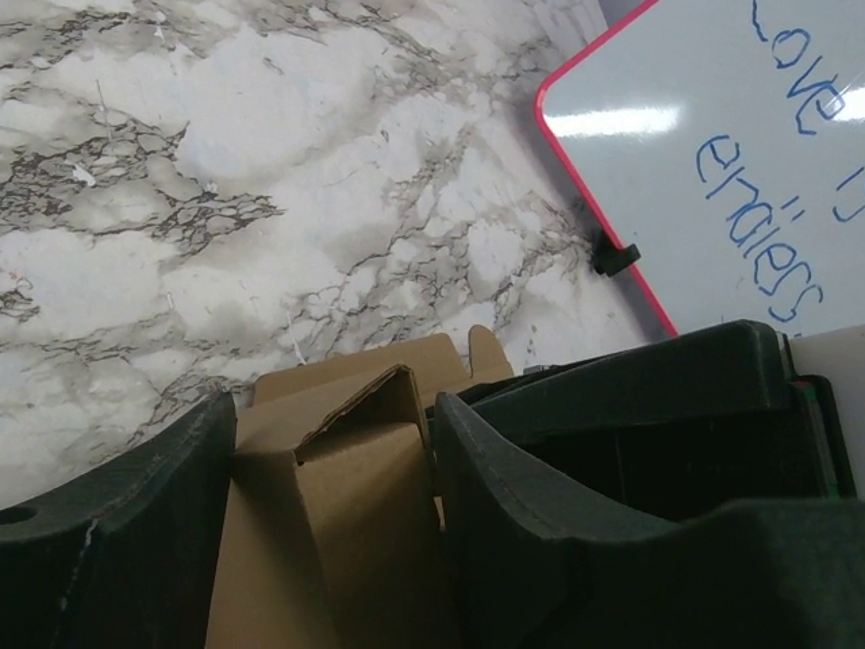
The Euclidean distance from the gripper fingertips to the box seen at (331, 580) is 1.7 inches.
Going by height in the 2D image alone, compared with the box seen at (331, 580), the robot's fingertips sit higher.
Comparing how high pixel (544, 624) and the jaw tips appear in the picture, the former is lower.
